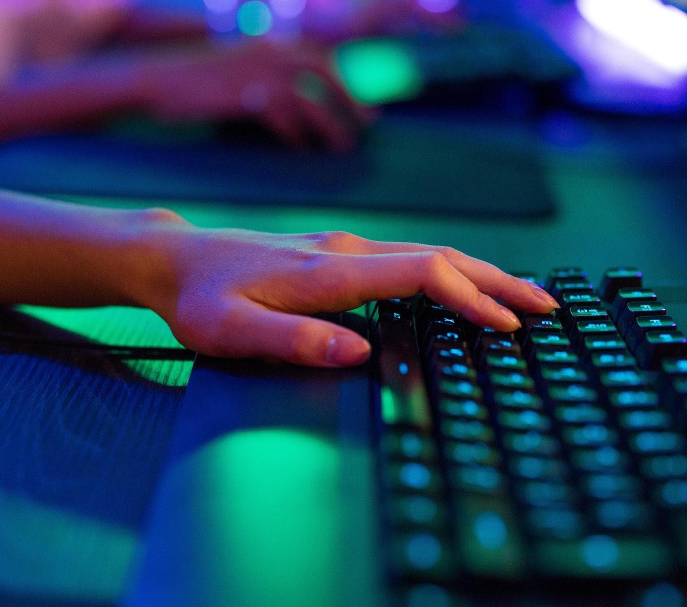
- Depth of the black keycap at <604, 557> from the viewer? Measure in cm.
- 28.2 centimetres.
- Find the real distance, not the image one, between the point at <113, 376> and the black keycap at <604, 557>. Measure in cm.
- ~19.2 centimetres
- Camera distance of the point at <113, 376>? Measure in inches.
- That's 14.8 inches.
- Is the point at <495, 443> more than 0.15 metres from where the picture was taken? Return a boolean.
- true
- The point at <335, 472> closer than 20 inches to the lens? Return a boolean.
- true
